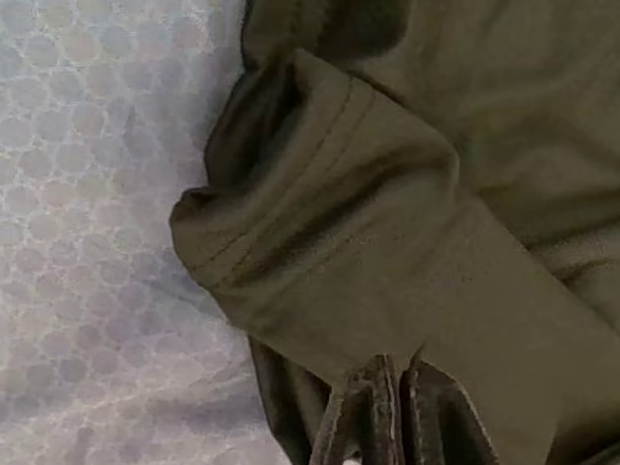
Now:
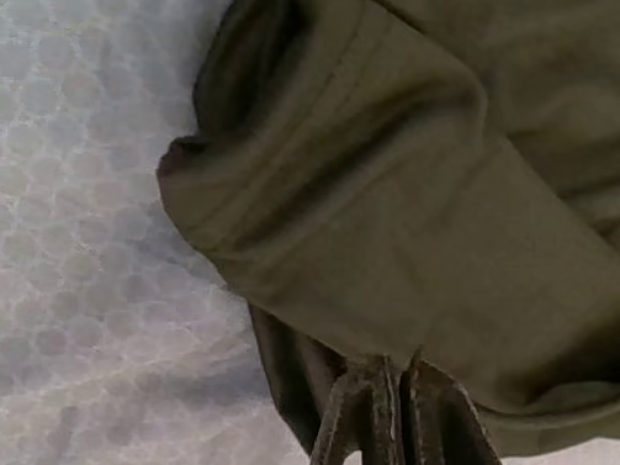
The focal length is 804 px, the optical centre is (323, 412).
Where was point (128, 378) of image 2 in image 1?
[139, 402]
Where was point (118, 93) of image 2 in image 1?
[140, 153]
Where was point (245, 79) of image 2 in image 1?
[251, 143]
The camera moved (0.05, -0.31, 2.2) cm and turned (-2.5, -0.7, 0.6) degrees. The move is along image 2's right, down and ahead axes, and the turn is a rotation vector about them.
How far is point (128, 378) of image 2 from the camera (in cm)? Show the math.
Match in image 1: (139, 402)
Lens distortion: small
Corrected for the turn = (139, 402) rotated by (2.5, 0.7, -0.6) degrees = (149, 369)
Shift in x = 149 − 128 = 21 px
Pixels from centre = 149 − 323 = -174 px
Depth = (focal length × move right − pixels from centre × move ahead) ÷ shift = (804 × 0.05 − (-174) × 2.2) ÷ 21 = (40.2 − (-382.8)) ÷ 21 = 423 ÷ 21 = 20.1 cm
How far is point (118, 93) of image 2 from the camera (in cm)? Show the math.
Match in image 1: (140, 153)
Lens distortion: small
Corrected for the turn = (140, 153) rotated by (2.5, 0.7, -0.6) degrees = (145, 116)
Shift in x = 145 − 118 = 27 px
Pixels from centre = 145 − 323 = -178 px
Depth = (focal length × move right − pixels from centre × move ahead) ÷ shift = (804 × 0.05 − (-178) × 2.2) ÷ 27 = (40.2 − (-391.6)) ÷ 27 = 431.8 ÷ 27 = 16.0 cm
